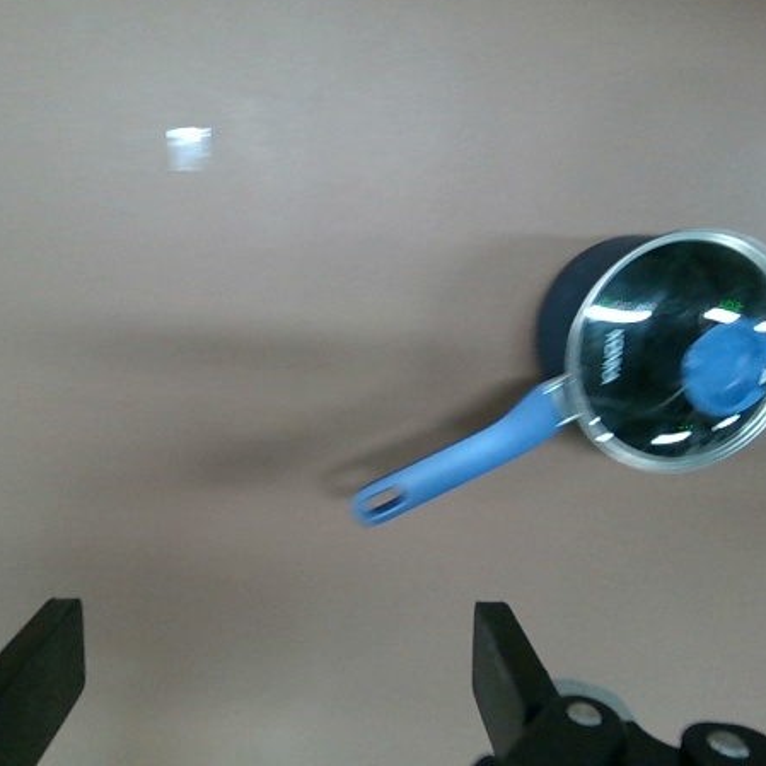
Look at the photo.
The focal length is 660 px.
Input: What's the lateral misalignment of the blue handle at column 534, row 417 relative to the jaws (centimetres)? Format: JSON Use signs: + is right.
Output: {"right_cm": 15.9}
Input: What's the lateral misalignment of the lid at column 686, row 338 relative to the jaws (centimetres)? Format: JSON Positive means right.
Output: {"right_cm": 26.0}
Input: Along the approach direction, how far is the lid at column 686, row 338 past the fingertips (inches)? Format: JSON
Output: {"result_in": 11.5}
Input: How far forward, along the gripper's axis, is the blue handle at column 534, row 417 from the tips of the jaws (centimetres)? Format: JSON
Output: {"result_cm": 30.3}
